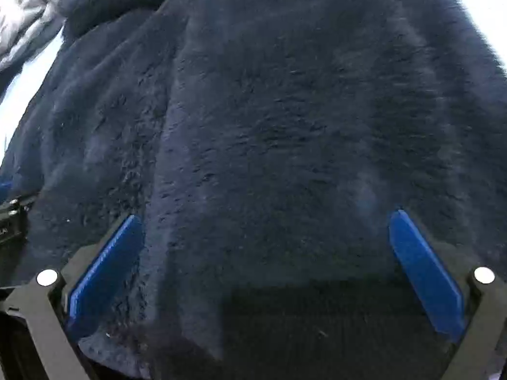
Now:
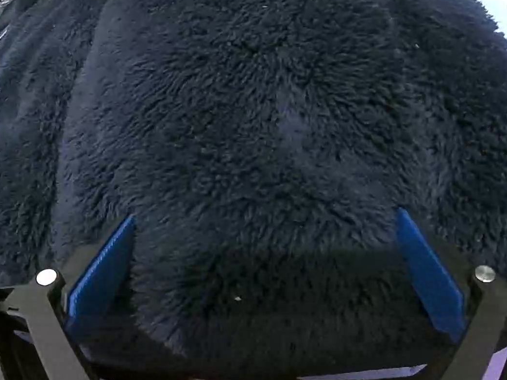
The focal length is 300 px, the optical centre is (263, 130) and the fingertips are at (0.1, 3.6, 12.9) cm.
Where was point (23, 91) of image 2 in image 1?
[93, 131]
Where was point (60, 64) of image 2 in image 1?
[137, 111]
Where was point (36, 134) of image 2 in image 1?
[121, 182]
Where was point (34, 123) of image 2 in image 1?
[117, 171]
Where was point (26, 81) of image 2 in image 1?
[95, 121]
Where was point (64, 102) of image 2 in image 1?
[146, 152]
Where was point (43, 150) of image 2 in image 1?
[130, 199]
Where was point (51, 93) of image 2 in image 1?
[131, 141]
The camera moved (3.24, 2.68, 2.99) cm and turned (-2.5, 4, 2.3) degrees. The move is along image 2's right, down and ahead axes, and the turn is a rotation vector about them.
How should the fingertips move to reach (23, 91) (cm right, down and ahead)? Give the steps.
Match in image 1: (93, 131)
Lens distortion: too large to triangulate
Depth ≈ 16.5 cm
Right of the camera ≈ -17.5 cm
Down from the camera ≈ -2.9 cm
From the fingertips = (right, down, depth) - fingertips = (-17.5, -2.9, 16.5) - (0.1, 3.6, 12.9) = (-17.6, -6.5, 3.6) cm
Would closing now pinch that exact spot? no
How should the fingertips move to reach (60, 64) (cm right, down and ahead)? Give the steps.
Match in image 1: (137, 111)
Lens distortion: too large to triangulate
Depth ≈ 16.8 cm
Right of the camera ≈ -14.0 cm
Down from the camera ≈ -4.5 cm
From the fingertips = (right, down, depth) - fingertips = (-14.0, -4.5, 16.8) - (0.1, 3.6, 12.9) = (-14.1, -8.1, 3.9) cm
Would closing now pinch that exact spot? no
